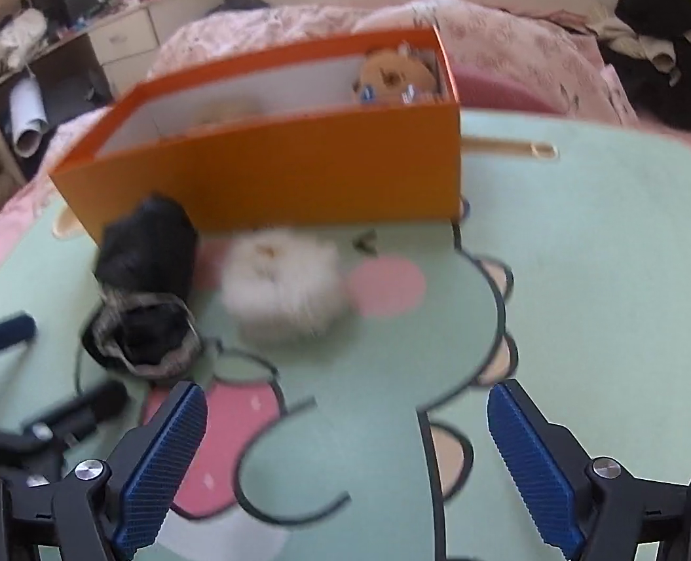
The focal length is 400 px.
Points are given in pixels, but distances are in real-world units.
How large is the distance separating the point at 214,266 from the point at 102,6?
5.599 feet

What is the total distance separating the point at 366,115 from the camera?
158 mm

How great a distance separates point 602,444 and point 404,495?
0.245 feet

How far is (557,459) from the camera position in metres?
0.07

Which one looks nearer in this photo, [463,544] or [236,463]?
[463,544]

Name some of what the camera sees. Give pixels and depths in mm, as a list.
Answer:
- white fluffy pouf (282, 285): 158 mm

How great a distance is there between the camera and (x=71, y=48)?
1.12 m

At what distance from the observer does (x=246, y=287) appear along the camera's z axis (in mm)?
160

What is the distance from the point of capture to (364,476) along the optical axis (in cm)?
12.6

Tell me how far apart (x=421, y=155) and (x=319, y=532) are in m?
0.15

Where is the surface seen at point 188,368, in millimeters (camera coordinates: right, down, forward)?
(-67, 38, 162)

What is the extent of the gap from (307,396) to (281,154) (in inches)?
4.19

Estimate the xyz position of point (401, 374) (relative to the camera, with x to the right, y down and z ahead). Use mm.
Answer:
(21, 36, 150)

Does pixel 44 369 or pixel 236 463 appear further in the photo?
pixel 44 369

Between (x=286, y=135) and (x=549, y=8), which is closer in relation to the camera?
(x=286, y=135)

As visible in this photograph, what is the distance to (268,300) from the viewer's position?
0.16 meters

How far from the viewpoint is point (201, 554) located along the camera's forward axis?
0.360 feet

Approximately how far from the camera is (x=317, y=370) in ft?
0.51
